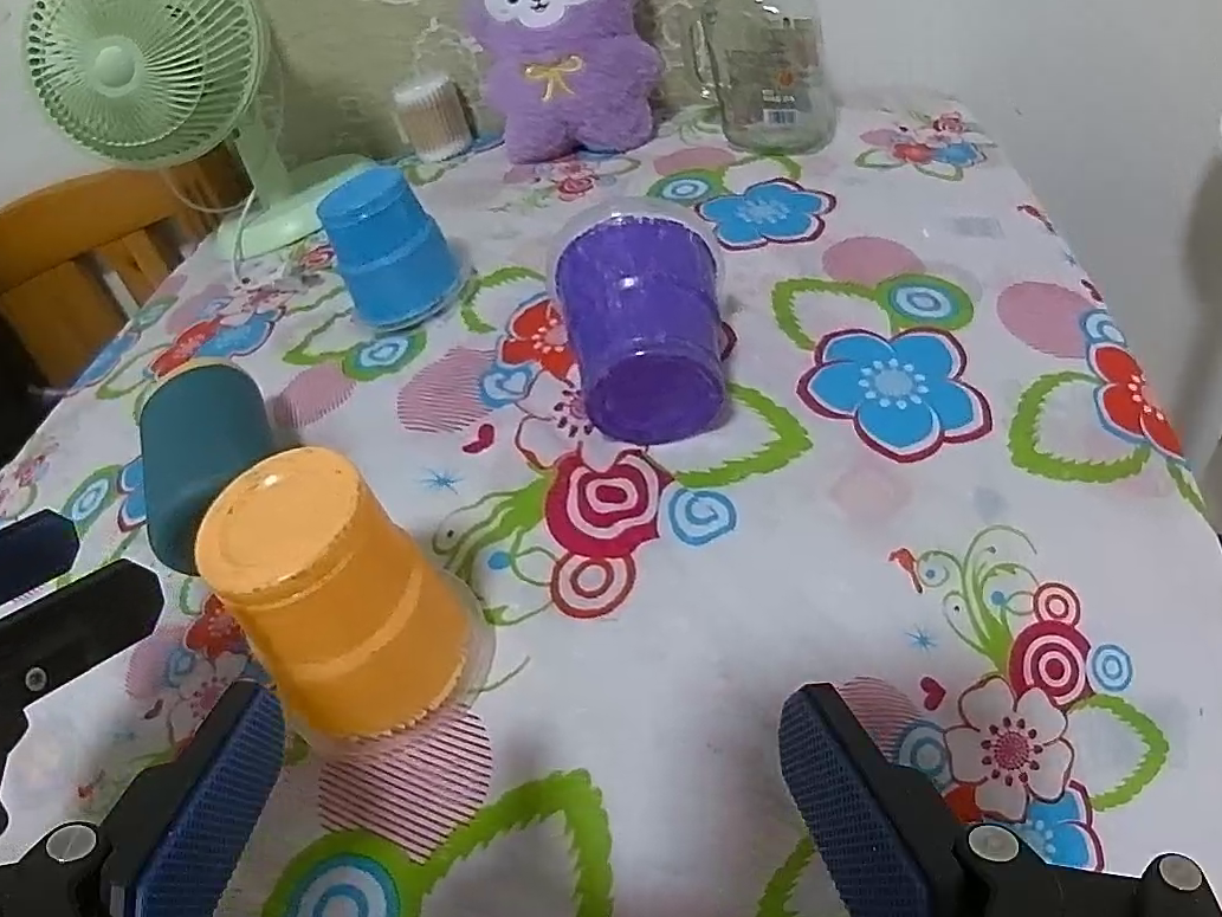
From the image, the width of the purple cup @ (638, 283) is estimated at 5.9 cm.
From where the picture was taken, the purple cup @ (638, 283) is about 26.1 cm away.
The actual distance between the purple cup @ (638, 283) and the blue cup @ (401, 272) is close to 16.4 cm.
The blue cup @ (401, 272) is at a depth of 37.6 cm.
